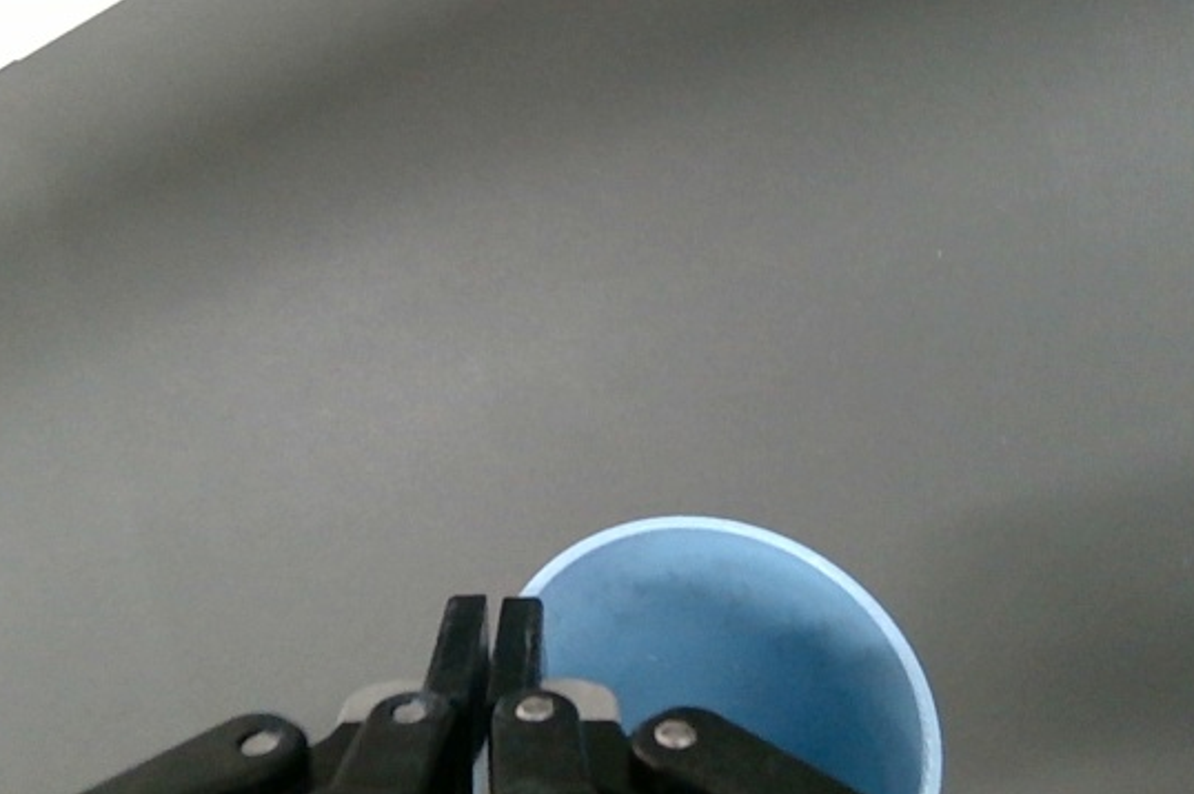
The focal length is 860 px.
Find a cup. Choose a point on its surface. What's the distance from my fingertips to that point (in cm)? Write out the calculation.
Where the fingertips would meet: at (496, 684), depth ~ 16.4 cm
Cup: at (713, 615), depth ~ 18.9 cm
Forward = object depth - fingertip depth = 18.9 - 16.4 = 2.5 cm
Right of the fingertips ~ 4.6 cm
Down from the fingertips ~ -0.6 cm
Straight-line distance = sqrt(forward**2 + right**2 + down**2) = sqrt(2.5**2 + 4.6**2 + (-0.6)**2) = 5.3 cm
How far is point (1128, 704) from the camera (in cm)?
36.0
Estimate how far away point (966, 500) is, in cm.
38.1
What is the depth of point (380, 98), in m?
0.475
